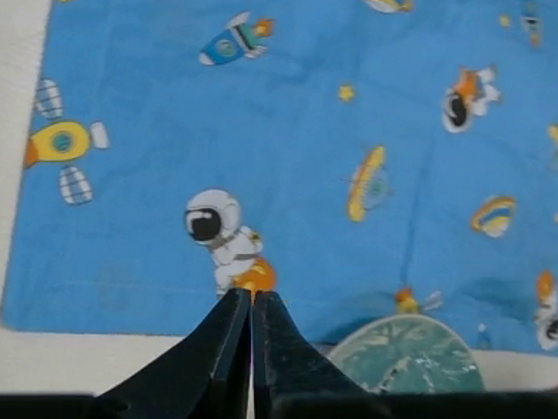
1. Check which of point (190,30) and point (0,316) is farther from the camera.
point (190,30)
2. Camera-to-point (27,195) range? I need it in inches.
11.4
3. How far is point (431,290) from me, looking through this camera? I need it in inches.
17.8
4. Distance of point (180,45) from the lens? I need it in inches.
13.1
